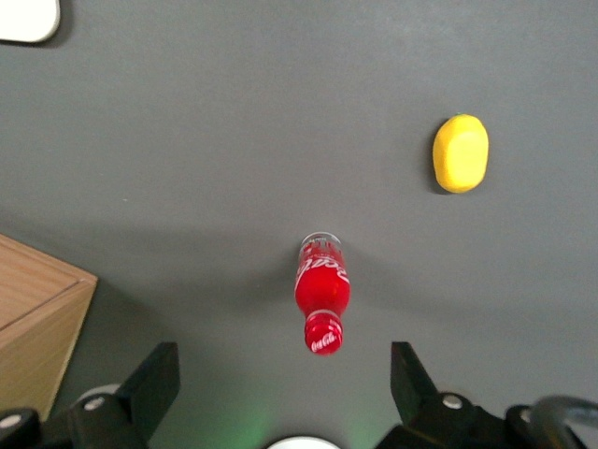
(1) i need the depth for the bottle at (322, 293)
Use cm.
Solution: 30.0
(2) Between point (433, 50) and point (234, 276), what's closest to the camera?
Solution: point (433, 50)
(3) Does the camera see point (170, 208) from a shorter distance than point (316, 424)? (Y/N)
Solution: Y
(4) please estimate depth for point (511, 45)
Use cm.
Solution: 37.9
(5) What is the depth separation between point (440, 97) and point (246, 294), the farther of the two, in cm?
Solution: 6.1
